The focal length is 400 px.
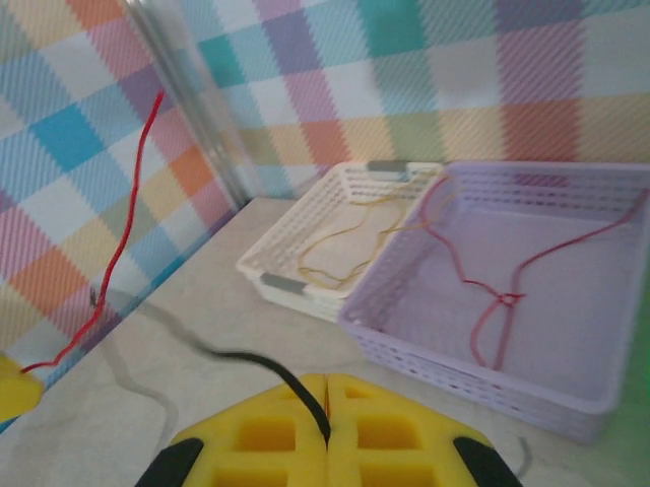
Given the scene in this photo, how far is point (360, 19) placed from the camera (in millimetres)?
547

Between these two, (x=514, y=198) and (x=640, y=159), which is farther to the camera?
(x=514, y=198)

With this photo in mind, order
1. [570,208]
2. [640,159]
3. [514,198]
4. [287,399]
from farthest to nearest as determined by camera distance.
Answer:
[514,198] → [570,208] → [640,159] → [287,399]

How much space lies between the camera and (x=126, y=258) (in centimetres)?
77.9

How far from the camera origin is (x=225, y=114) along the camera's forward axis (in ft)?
2.70

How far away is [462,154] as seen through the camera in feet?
1.96

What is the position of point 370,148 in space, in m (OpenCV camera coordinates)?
(0.085, -0.165, 0.683)

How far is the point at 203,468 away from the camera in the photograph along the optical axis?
0.06 metres

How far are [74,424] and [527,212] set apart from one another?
71.8 cm

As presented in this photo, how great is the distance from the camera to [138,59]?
2.462 feet

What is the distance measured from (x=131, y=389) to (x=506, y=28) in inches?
27.05

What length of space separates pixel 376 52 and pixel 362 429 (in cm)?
58.7

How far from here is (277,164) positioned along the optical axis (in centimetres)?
84.1

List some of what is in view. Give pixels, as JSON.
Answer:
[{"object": "black cable", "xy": [275, 367]}]

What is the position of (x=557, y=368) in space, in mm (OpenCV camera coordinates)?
(236, 123, 394)

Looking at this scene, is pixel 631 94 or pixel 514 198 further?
pixel 514 198

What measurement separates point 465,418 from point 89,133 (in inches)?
28.75

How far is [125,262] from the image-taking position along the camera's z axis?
2.551ft
